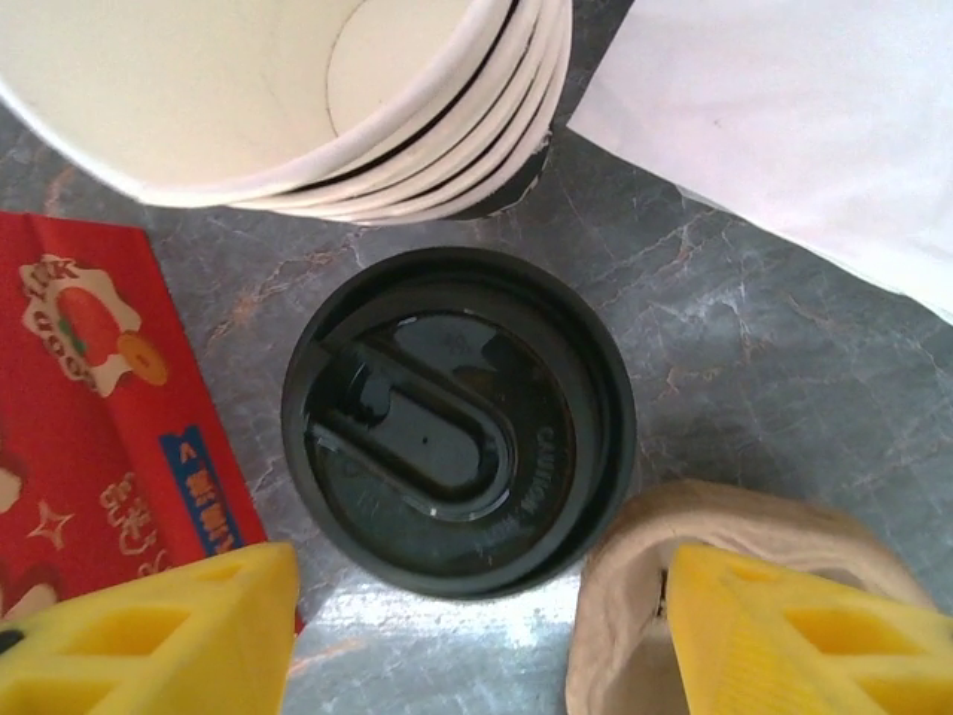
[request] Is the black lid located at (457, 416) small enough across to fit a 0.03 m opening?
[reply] no
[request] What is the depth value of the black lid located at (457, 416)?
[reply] 0.130 m
